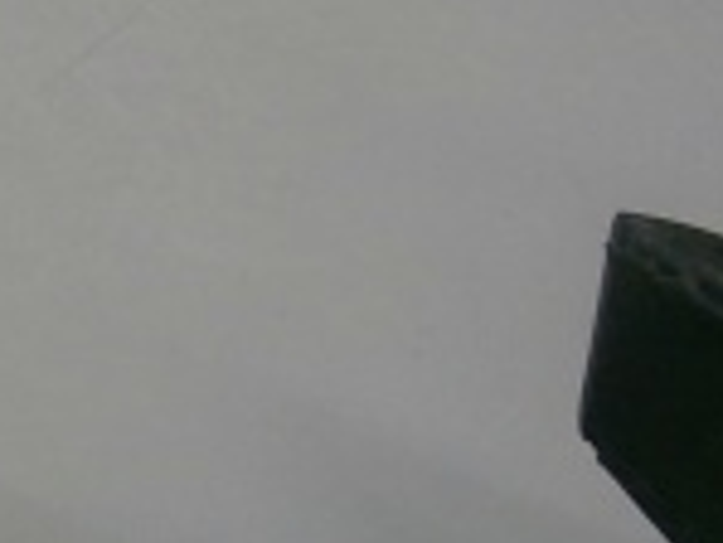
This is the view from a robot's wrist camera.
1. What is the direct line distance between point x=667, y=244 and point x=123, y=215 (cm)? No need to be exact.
~14 cm
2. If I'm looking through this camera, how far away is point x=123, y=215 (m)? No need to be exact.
It's about 0.22 m away.
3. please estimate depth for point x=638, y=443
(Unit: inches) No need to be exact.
4 in.
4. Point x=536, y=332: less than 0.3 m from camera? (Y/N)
Y
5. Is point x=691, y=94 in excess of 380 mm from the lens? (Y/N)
N
